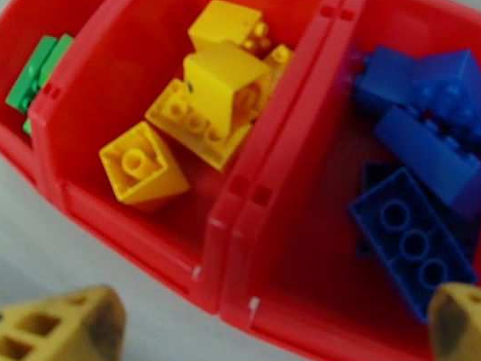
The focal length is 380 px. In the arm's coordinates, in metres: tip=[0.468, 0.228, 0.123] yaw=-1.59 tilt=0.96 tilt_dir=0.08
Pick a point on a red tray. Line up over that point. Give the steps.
Red tray: pixel (300, 310)
Going straight down, the gripper lands at: (306, 309)
Gap right in the image ≈ -0.003 m
Gap up in the image ≈ 0.000 m
Image right, in the arm's axes = (cos(yaw), sin(yaw)) = (cos(-1.59), sin(-1.59)) = (-0.019, -1.000)
Image up, in the arm's axes = (-sin(yaw), cos(yaw)) = (1.000, -0.019)
Move = gap right × image right + gap up × image up = -0.003 × (-0.019, -1.000) + 0.000 × (1.000, -0.019) = (0.000, 0.003) m
New position = tip + move = (0.468, 0.228) + (0.000, 0.003) = (0.468, 0.231) m
Length of the move = √(0.000² + 0.003²) = 0.003 m
Lined up already (within 0.02 m)? 0.003 < 0.02, so yes
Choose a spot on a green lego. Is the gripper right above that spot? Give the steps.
Green lego: pixel (24, 90)
Going straight down, the gripper lands at: (306, 309)
Gap right in the image ≈ -0.209 m
Gap up in the image ≈ 0.136 m
Image right, in the arm's axes = (cos(yaw), sin(yaw)) = (cos(-1.59), sin(-1.59)) = (-0.019, -1.000)
Image up, in the arm's axes = (-sin(yaw), cos(yaw)) = (1.000, -0.019)
Move = gap right × image right + gap up × image up = -0.209 × (-0.019, -1.000) + 0.136 × (1.000, -0.019) = (0.140, 0.206) m
New position = tip + move = (0.468, 0.228) + (0.140, 0.206) = (0.608, 0.434) m
Length of the move = √(0.140² + 0.206²) = 0.249 m
Lined up (within 0.02 m)? 0.249 ≥ 0.02, so no
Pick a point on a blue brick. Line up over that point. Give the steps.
Blue brick: pixel (455, 175)
Going straight down, the gripper lands at: (306, 309)
Gap right in the image ≈ 0.065 m
Gap up in the image ≈ 0.050 m
Image right, in the arm's axes = (cos(yaw), sin(yaw)) = (cos(-1.59), sin(-1.59)) = (-0.019, -1.000)
Image up, in the arm's axes = (-sin(yaw), cos(yaw)) = (1.000, -0.019)
Move = gap right × image right + gap up × image up = 0.065 × (-0.019, -1.000) + 0.050 × (1.000, -0.019) = (0.049, -0.066) m
New position = tip + move = (0.468, 0.228) + (0.049, -0.066) = (0.517, 0.162) m
Length of the move = √(0.049² + (-0.066)²) = 0.082 m
Lined up already (within 0.02 m)? 0.082 ≥ 0.02, so no
